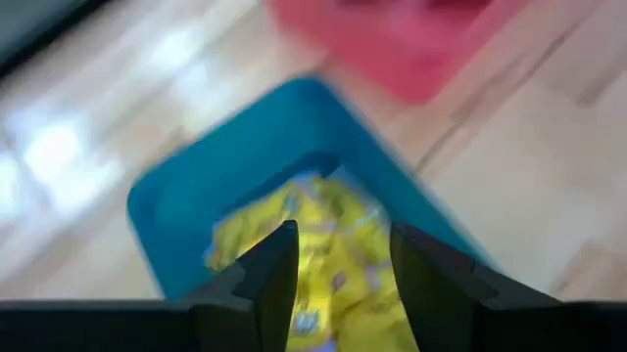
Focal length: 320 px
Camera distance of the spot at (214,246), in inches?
I'd say 7.7 inches.
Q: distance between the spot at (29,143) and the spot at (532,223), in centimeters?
Looks like 39.6 centimeters.
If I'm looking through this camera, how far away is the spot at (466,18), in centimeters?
The camera is 25.8 centimeters from the spot at (466,18).
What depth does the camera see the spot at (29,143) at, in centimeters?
I'd estimate 27.3 centimeters.
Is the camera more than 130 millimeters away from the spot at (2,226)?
yes
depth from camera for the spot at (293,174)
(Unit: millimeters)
Its depth is about 221 millimeters.
